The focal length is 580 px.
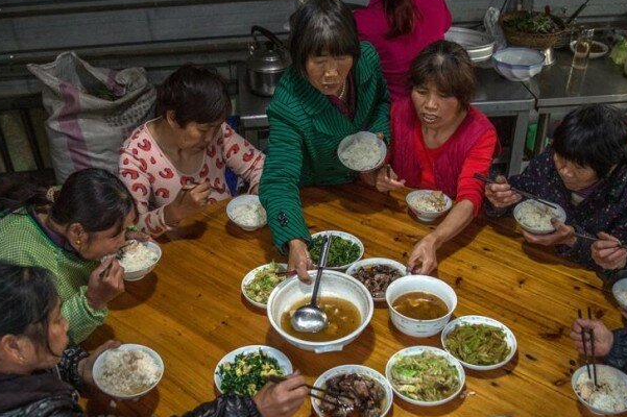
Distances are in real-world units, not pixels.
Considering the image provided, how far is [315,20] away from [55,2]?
403 cm

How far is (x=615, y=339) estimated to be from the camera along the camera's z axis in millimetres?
2480

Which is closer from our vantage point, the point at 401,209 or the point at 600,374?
the point at 600,374

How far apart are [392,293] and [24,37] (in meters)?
5.26

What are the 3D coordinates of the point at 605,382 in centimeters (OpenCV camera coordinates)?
(123, 73, 239)

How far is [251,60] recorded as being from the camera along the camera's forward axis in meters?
5.44

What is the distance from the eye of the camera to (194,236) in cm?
346

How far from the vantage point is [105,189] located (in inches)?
112

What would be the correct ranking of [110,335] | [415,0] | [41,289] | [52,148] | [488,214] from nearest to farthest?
[41,289], [110,335], [488,214], [415,0], [52,148]

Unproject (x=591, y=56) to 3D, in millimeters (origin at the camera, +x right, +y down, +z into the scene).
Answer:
(2806, -1519, 6033)

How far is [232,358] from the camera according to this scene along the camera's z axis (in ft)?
8.35

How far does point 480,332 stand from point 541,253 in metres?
0.82

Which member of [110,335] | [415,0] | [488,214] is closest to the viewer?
[110,335]

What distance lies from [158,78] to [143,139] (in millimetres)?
2879

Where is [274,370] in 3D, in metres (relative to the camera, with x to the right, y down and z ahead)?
(-0.17, 0.71, 2.49)

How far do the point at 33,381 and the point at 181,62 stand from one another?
16.4ft

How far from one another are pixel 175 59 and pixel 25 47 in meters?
1.52

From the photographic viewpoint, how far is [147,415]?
7.73ft

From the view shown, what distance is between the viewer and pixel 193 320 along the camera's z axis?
2830 mm

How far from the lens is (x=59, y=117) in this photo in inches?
219

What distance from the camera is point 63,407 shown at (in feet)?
6.96

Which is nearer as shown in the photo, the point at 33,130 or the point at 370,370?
the point at 370,370

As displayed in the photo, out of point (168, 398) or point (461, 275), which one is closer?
point (168, 398)
